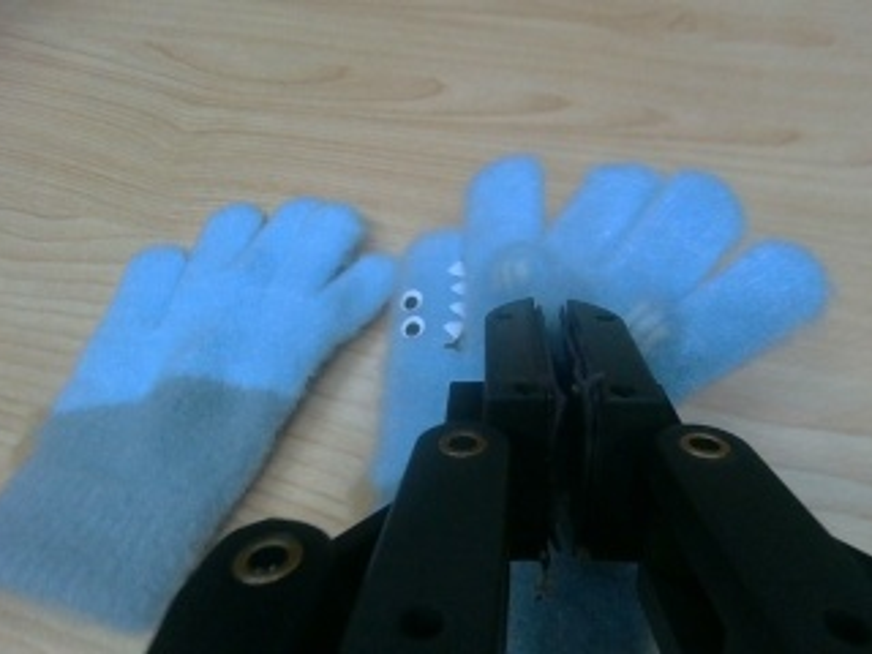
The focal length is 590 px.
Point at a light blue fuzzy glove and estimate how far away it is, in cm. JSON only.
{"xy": [232, 314], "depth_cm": 17.1}
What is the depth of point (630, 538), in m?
0.077
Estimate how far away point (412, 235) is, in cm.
19.8
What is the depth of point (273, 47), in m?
0.255
